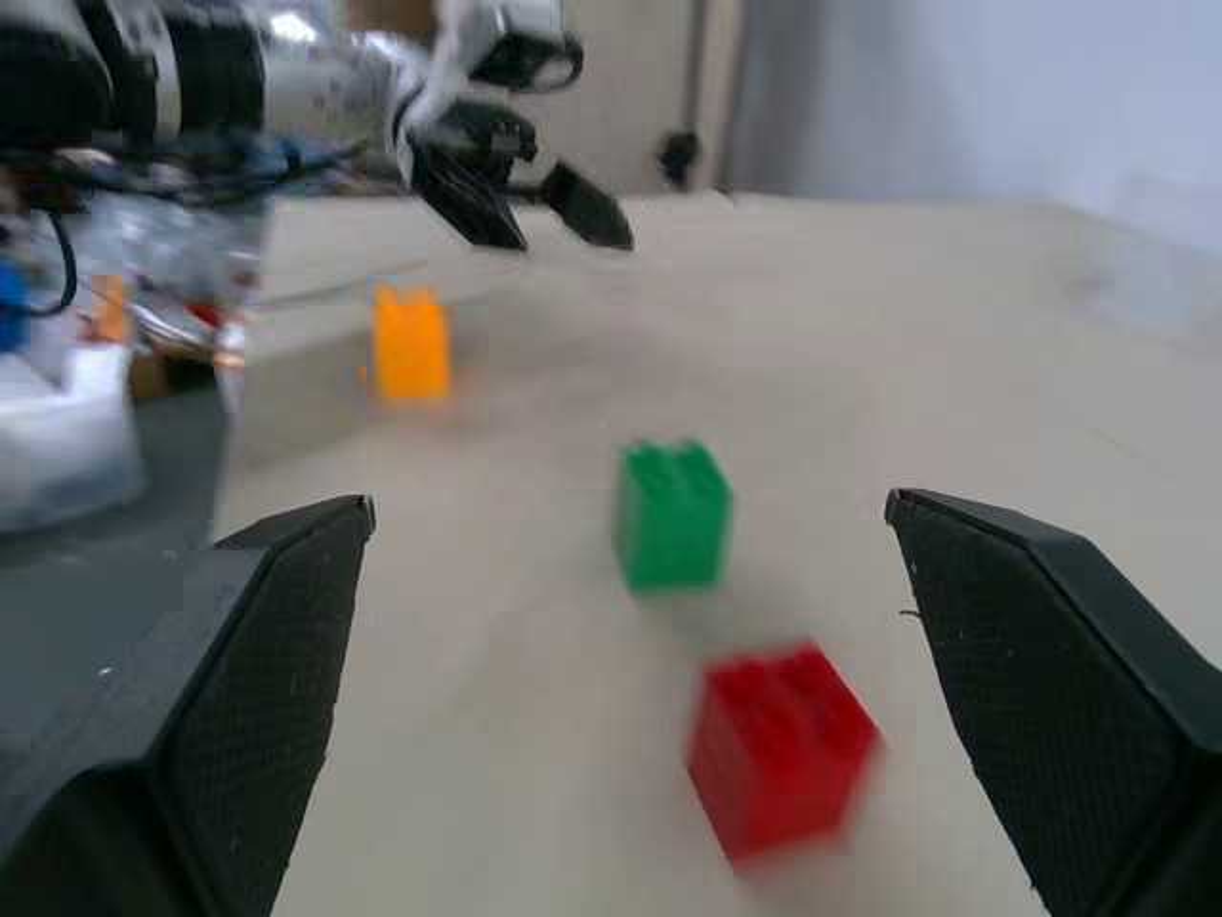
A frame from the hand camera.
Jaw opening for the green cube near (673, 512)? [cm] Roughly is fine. 4 centimeters.
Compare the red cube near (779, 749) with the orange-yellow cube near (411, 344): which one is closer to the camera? The red cube.
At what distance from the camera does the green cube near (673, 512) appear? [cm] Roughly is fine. 24 centimeters.
